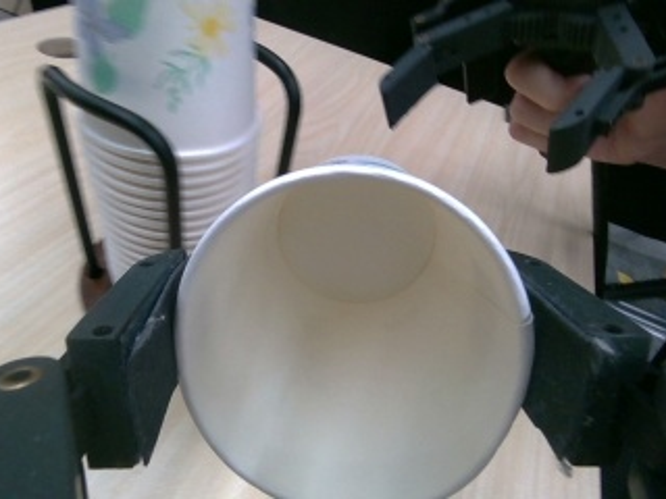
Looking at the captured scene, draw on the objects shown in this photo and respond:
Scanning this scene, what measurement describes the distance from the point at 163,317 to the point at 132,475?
145 millimetres

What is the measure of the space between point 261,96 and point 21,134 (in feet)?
0.702

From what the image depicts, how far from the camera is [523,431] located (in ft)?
0.796

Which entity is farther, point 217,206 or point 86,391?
point 217,206

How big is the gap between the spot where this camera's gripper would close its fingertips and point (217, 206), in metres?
0.086

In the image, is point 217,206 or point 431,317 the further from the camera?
point 217,206

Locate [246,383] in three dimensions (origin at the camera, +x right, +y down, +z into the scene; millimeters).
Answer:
(-18, 28, 93)

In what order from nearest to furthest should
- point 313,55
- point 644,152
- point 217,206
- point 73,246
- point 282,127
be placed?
1. point 217,206
2. point 73,246
3. point 644,152
4. point 282,127
5. point 313,55

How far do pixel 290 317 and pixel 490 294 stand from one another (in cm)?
4.9

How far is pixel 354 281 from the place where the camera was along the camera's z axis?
12.5 cm

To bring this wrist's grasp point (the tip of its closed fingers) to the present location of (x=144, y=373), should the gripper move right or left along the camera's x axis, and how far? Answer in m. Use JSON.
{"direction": "left", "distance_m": 0.029}

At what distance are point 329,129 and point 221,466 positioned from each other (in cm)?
31.1

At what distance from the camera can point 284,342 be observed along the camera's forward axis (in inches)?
4.14

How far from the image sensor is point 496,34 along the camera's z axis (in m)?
0.236

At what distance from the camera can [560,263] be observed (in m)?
0.357

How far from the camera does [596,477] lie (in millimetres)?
234

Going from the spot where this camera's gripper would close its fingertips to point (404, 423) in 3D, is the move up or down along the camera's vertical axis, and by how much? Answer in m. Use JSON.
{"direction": "down", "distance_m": 0.028}

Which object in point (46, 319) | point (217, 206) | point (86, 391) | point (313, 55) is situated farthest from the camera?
point (313, 55)

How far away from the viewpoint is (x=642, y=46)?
0.189 m

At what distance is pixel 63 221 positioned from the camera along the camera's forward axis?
0.874 ft

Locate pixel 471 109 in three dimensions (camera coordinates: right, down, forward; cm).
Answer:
(15.6, -16.0, 52.9)

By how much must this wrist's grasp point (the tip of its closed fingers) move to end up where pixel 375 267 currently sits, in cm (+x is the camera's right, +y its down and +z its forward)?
(1.2, -0.3, 0.8)

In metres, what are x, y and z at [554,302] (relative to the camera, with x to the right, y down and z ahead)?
(0.033, 0.008, 0.071)

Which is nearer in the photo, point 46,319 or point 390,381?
point 390,381

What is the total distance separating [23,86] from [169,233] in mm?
312

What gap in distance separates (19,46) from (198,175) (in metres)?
0.383

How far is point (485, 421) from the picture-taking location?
8.3cm
